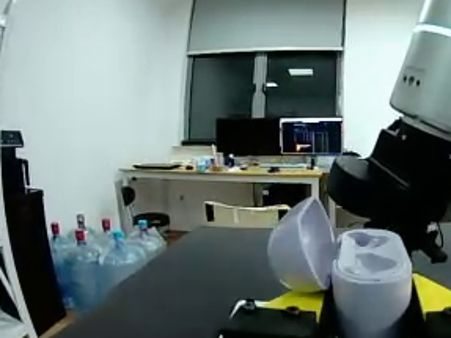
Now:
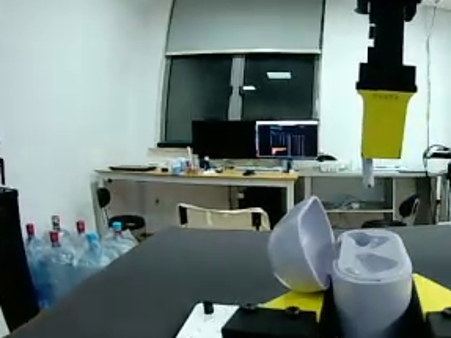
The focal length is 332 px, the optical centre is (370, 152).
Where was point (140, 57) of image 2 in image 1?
[162, 57]
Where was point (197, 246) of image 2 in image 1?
[225, 245]
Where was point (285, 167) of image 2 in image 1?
[309, 164]
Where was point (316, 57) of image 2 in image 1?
[338, 54]
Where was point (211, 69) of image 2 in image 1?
[233, 68]
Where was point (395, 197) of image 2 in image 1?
hidden
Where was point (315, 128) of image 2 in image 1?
[338, 124]
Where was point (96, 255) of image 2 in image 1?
[122, 253]
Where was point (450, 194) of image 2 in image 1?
out of view
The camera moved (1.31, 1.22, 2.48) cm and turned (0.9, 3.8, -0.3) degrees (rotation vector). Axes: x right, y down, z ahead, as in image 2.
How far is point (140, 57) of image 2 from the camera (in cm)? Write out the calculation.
In image 1: (162, 57)
Lens distortion: too large to triangulate
Depth by eye ~ 251.1 cm
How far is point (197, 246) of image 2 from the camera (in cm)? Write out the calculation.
In image 1: (225, 245)
Lens distortion: too large to triangulate
Depth by eye ~ 53.5 cm
